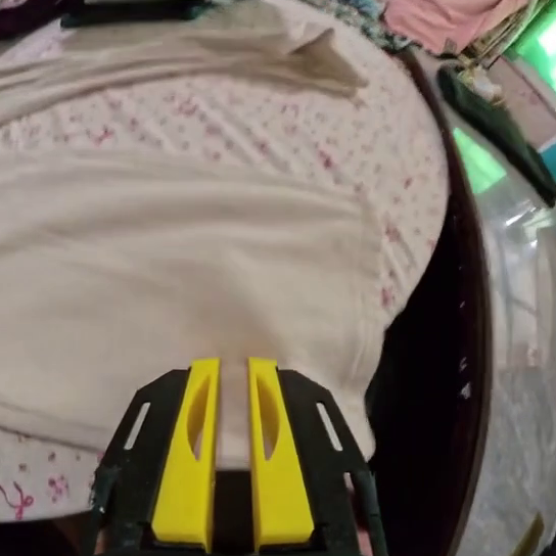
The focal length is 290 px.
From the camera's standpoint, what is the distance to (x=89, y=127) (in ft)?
0.697

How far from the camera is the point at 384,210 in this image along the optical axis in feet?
0.817

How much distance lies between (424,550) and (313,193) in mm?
311

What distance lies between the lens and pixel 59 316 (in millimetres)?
139

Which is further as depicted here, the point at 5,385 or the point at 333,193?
the point at 333,193

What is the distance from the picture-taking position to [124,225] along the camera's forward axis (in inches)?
6.86

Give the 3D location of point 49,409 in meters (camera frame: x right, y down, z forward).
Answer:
(-0.129, 0.066, 0.115)

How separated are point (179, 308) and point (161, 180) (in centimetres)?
10.2

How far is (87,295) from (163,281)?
0.157 ft

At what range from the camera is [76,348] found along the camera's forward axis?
13.4 cm

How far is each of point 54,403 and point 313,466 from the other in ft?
0.485

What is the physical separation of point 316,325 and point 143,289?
0.110 m

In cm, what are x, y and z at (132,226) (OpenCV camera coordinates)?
(-9.3, -3.8, 17.5)

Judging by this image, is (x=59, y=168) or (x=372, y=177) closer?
(x=59, y=168)

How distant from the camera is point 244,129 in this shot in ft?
0.810

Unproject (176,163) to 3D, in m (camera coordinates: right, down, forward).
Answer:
(-0.074, -0.092, 0.211)

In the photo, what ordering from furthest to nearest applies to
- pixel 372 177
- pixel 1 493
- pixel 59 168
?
pixel 372 177 → pixel 59 168 → pixel 1 493

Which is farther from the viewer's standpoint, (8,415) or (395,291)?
(395,291)

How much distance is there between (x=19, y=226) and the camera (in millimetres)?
156

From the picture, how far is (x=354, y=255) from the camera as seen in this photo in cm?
21.6

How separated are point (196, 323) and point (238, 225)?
7.4 cm

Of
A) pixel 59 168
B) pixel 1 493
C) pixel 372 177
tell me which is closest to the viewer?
pixel 1 493

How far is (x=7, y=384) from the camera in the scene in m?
0.113
